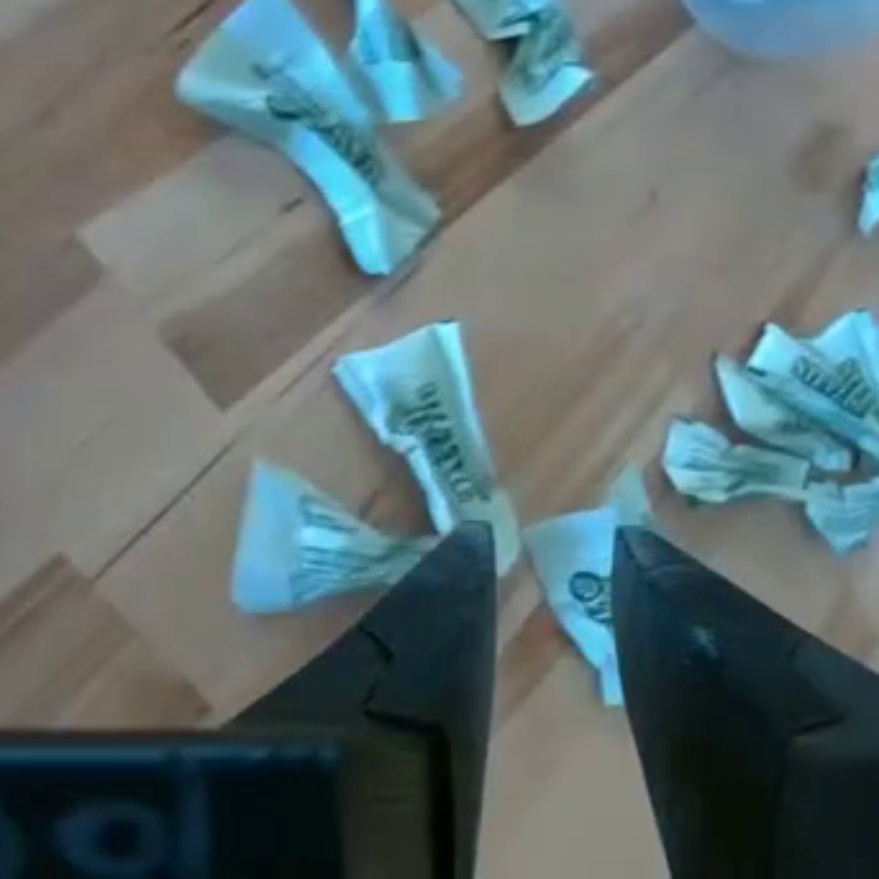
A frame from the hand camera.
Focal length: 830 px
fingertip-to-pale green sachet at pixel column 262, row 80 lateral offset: left: 6 centimeters
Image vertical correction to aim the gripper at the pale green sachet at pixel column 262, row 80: up
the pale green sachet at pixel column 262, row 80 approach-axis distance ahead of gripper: 9 centimeters
